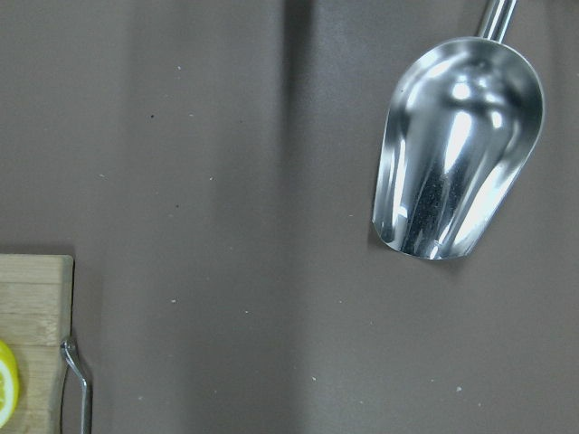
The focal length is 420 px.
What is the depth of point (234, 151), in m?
0.32
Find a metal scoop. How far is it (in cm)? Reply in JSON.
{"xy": [465, 113], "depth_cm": 28.6}
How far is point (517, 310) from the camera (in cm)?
30.1
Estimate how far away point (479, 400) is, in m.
0.30
